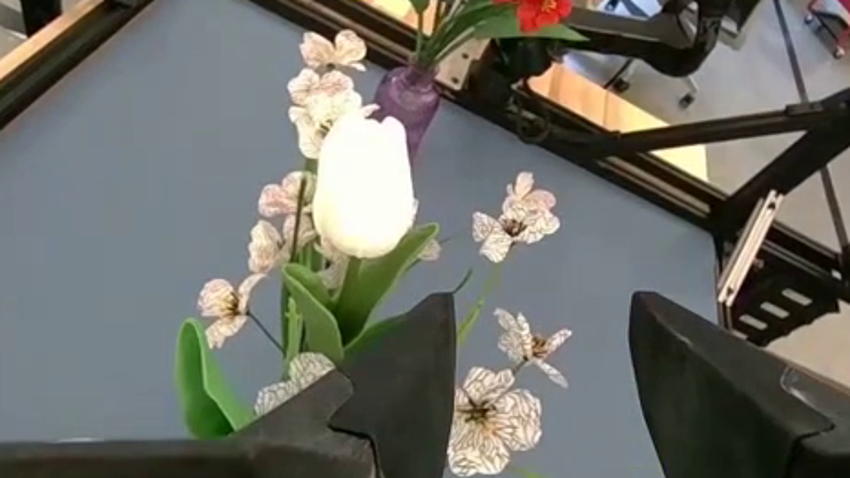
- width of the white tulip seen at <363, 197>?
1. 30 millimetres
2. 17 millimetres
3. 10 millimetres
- 1
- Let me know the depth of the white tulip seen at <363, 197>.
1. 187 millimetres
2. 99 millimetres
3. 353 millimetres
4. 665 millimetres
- 1
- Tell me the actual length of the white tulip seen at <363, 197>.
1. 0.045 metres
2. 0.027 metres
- 1
